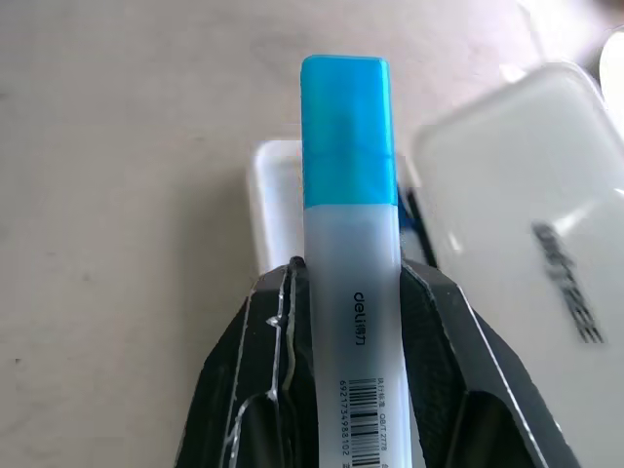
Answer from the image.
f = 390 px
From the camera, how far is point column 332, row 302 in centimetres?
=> Approximately 8.9 centimeters.
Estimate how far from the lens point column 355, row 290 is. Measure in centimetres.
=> Point column 355, row 290 sits about 9.0 centimeters away.
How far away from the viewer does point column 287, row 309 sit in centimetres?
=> It's 7.5 centimeters away.
